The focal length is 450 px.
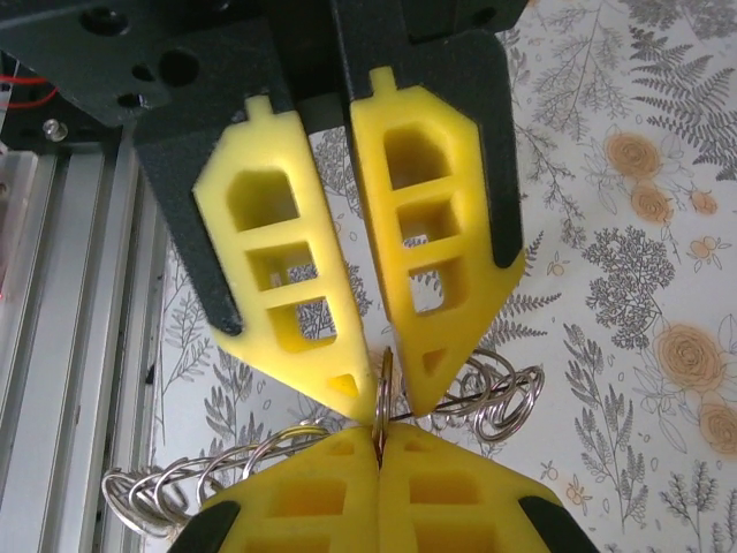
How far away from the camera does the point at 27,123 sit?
11.25 inches

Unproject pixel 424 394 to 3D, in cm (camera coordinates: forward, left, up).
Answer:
(8.7, -1.0, -2.3)

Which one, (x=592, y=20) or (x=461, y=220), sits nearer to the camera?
(x=461, y=220)

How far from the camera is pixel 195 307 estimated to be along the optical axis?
25.9cm

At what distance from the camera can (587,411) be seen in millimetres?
250

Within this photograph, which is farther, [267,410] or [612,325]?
[612,325]

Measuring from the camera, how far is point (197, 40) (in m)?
0.07

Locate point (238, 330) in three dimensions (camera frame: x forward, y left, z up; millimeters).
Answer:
(80, 24, -10)

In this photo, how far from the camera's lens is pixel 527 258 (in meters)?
0.28

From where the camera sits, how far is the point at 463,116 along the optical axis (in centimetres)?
7.3

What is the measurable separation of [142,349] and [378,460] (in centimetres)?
22.9

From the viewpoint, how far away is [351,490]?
0.07 metres

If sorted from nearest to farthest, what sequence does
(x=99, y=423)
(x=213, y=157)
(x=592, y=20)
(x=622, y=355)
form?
(x=213, y=157) → (x=99, y=423) → (x=622, y=355) → (x=592, y=20)

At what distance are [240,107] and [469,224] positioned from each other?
42 mm

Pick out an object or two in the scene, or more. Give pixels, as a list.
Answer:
- keyring (495, 398)

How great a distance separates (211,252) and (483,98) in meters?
0.05

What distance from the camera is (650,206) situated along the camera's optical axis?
0.31 metres

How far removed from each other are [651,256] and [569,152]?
0.09 m
